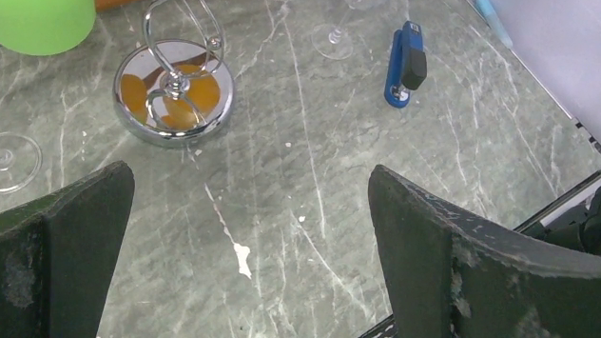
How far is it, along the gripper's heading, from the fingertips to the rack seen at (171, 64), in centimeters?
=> About 29.0 centimeters along the axis.
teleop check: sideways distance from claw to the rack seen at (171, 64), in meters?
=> 0.114 meters left or so.
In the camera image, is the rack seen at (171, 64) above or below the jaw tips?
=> The rack seen at (171, 64) appears above the jaw tips in the camera image.
